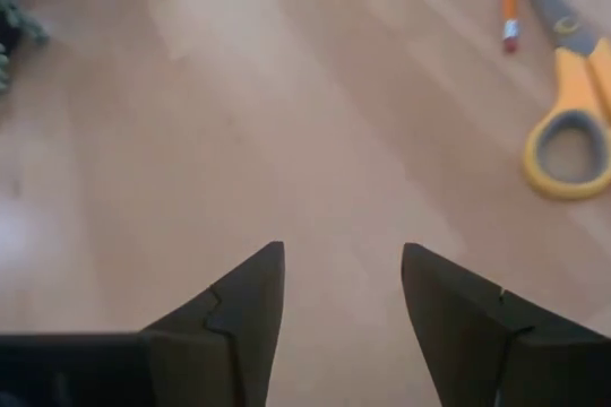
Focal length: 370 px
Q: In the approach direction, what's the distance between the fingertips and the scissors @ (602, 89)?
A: approximately 9.7 centimeters
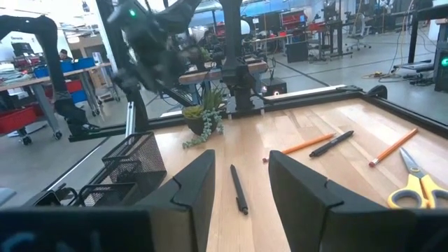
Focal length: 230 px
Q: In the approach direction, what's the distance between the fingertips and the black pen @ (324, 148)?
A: approximately 32.1 centimeters
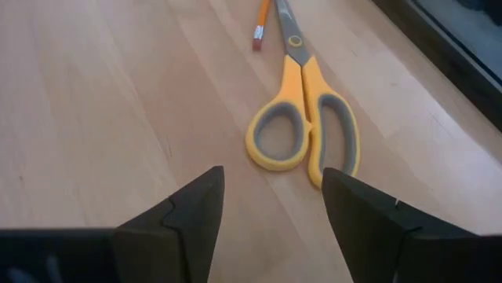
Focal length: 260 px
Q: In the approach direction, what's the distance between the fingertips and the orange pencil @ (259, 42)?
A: approximately 11.2 centimeters
